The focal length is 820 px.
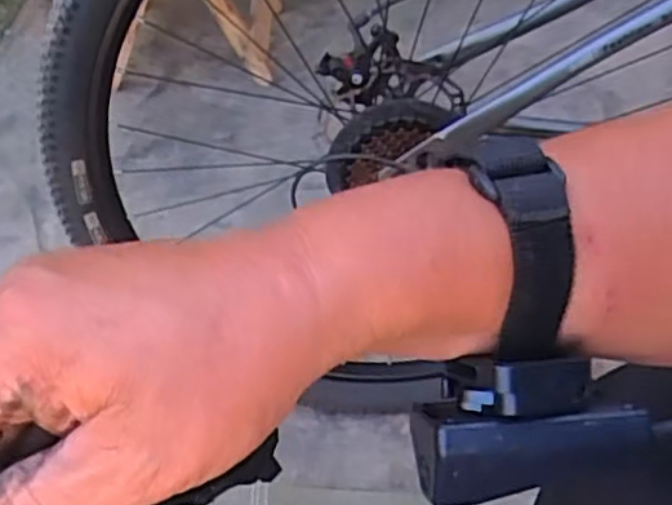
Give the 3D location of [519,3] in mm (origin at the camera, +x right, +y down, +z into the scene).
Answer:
(168, -230, 775)

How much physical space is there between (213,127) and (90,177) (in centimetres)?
67.6

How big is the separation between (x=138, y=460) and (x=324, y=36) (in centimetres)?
150.7

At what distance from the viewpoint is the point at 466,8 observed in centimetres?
164.2

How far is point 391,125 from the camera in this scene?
2.350 ft

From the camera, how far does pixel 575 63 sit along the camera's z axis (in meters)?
0.651

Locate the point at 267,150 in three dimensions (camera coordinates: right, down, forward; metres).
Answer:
(-0.112, -0.166, 1.329)

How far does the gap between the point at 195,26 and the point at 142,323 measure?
147.1 centimetres

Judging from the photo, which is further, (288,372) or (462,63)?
(462,63)

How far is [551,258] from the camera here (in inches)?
9.73

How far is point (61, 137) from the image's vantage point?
2.338 feet

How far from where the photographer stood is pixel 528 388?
0.254 m

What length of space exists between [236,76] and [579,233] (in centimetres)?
137.9

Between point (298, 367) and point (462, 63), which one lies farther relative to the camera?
point (462, 63)

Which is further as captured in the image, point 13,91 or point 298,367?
point 13,91

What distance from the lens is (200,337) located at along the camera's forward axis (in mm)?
209

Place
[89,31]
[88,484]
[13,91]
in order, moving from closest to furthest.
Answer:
[88,484] → [89,31] → [13,91]

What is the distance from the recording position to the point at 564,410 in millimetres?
259

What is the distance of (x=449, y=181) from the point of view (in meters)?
0.253

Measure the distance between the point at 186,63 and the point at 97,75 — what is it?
91.2 cm

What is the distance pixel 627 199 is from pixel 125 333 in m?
0.155

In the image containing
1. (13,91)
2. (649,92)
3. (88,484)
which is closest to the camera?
(88,484)

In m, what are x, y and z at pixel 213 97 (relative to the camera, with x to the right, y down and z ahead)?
(-0.218, -0.275, 1.443)
